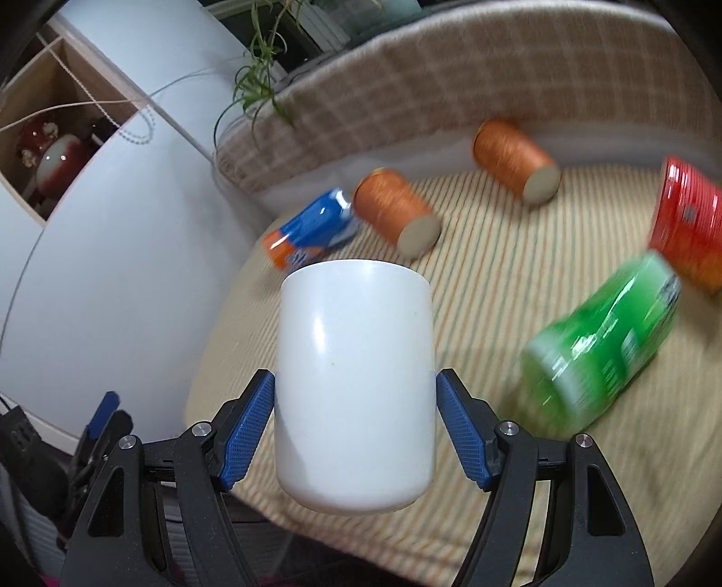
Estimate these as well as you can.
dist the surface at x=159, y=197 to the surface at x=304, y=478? around 533 mm
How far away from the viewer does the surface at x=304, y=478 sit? around 84 mm
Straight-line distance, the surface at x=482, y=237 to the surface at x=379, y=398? around 216 mm
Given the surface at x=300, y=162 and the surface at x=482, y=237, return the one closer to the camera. the surface at x=482, y=237
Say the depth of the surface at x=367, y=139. around 326 mm
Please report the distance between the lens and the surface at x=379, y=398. around 91 mm
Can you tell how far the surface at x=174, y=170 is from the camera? around 411 mm
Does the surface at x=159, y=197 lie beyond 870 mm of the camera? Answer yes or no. no
